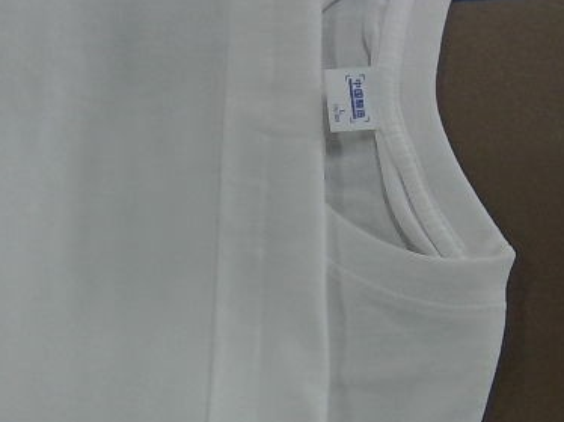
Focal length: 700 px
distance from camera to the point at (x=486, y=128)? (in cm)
32.0 cm
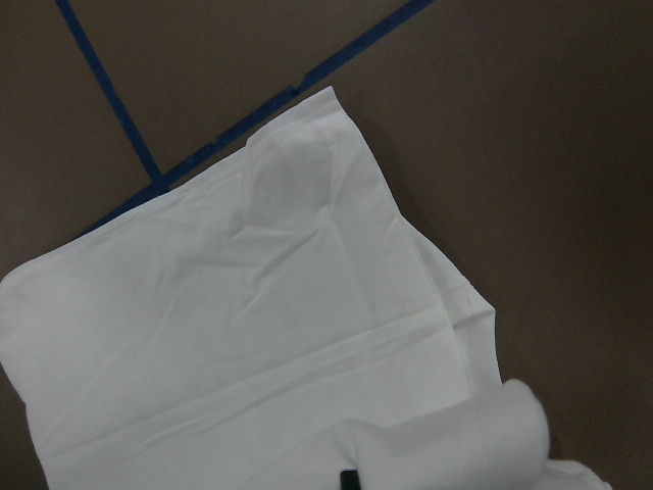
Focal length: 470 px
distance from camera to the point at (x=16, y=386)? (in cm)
38.5 cm
